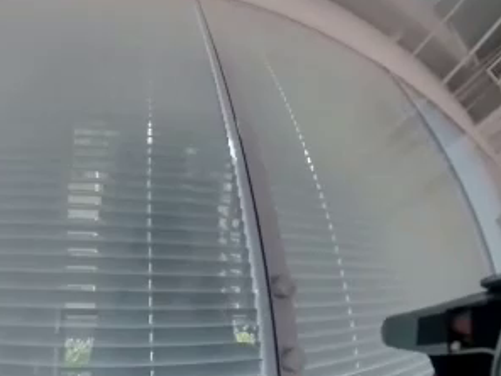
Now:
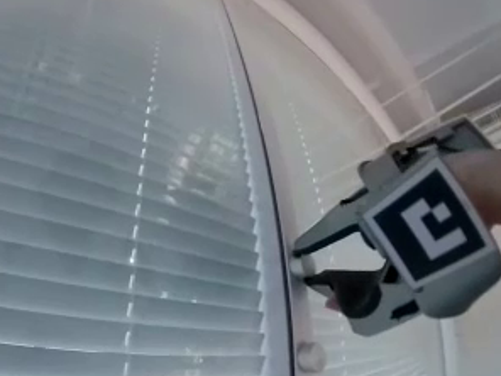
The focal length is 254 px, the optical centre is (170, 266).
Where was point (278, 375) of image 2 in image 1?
[268, 374]
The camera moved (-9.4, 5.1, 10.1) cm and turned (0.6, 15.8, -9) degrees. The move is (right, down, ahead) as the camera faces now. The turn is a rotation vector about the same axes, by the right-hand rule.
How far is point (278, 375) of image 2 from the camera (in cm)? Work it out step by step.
Same point in image 1: (268, 374)
Lens distortion: too large to triangulate
Depth ≈ 24.1 cm
